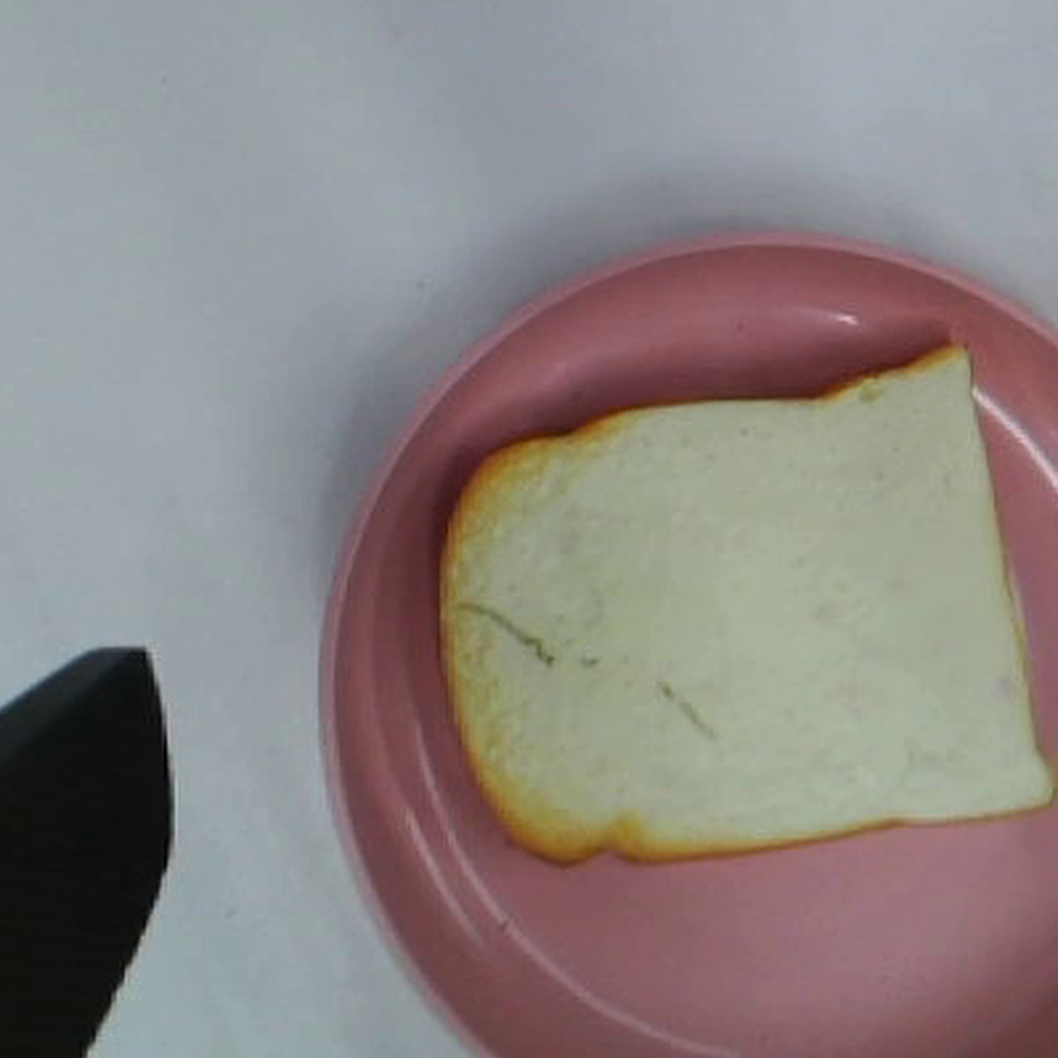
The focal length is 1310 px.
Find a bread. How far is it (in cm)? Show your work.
Pixel: (730, 621)
Endpoints: (448, 684), (1005, 575)
Apparent span = √((1005 − 448)² + (684 − 575)²) = 568 px
Real span ≈ 13.0 cm
Depth = focal length × real span ÷ apparent span = 1310 × 13.0 ÷ 568 = 30.0 cm
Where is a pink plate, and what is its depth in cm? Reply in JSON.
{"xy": [950, 953], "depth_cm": 31.2}
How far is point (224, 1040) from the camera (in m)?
0.296
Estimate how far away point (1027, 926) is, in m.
0.313
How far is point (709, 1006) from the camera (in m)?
0.303
